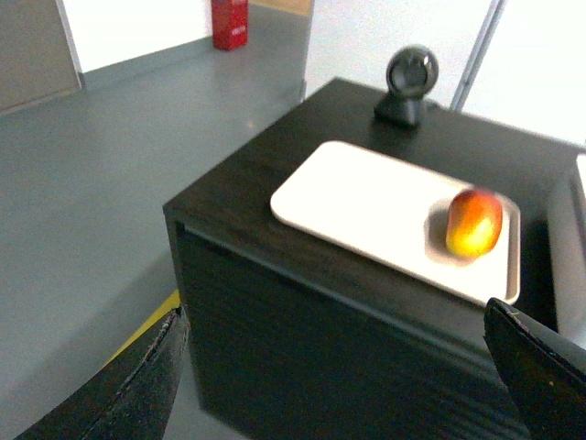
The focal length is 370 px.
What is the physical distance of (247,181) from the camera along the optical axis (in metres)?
0.52

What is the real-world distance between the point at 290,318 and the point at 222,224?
0.472ft

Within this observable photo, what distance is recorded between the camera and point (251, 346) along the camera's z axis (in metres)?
0.53

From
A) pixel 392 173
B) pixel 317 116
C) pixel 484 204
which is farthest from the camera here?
pixel 317 116

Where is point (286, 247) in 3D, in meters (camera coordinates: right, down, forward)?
(-0.018, 0.024, 0.431)

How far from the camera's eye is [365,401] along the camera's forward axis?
1.535 ft

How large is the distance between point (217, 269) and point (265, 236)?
0.09 m

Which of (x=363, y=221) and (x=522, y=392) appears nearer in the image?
(x=522, y=392)

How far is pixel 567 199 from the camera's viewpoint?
0.46 meters

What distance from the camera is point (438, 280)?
0.41 metres

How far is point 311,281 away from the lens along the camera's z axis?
16.22 inches

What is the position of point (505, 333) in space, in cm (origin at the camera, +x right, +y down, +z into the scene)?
(5.0, 2.6, 9.0)

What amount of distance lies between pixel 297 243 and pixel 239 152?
0.703ft

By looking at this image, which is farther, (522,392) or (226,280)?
(226,280)

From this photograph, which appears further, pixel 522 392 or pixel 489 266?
pixel 489 266

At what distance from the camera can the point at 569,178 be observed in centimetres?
48.3

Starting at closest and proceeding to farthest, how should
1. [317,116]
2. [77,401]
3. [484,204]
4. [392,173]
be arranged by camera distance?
[77,401] < [484,204] < [392,173] < [317,116]

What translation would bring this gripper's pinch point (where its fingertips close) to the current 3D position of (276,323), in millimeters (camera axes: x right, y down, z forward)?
(-40, 101, 375)

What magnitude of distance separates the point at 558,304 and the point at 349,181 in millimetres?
296

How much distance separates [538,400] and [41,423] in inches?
3.88

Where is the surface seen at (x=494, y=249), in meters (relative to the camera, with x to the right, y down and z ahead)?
(0.245, 0.029, 0.462)

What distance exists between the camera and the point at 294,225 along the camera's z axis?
0.46 metres

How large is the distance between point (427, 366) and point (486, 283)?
0.12m

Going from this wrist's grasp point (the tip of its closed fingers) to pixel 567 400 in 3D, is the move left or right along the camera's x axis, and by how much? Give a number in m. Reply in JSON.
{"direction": "right", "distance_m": 0.044}

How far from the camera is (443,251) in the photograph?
1.479 feet

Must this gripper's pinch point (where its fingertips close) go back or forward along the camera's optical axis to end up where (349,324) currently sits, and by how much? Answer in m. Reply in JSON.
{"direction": "forward", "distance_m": 0.317}

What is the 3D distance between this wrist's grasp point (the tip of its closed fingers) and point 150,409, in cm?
4.9
